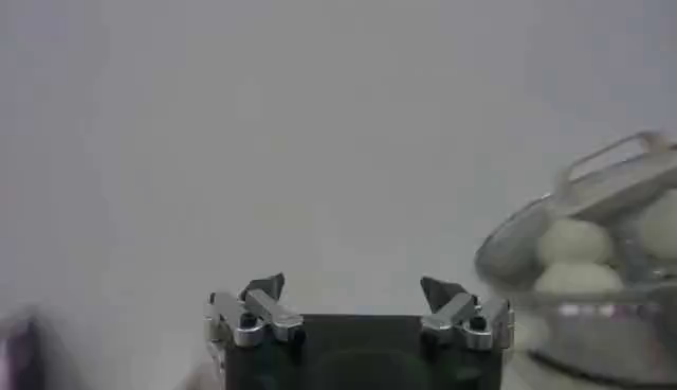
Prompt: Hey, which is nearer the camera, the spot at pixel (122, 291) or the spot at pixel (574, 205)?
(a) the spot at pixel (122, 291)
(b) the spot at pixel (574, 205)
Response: (b)

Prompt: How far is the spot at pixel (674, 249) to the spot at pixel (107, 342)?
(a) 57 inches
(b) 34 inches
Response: (b)

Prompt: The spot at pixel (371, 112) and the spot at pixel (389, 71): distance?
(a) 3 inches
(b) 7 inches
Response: (a)

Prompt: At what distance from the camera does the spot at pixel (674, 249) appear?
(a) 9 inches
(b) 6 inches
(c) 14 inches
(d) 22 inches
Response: (c)

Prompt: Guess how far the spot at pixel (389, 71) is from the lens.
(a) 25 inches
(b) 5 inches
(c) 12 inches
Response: (a)

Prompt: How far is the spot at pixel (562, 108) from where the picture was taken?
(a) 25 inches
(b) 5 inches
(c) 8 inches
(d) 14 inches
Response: (a)

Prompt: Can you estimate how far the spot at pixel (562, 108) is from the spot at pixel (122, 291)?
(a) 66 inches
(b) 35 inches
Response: (b)

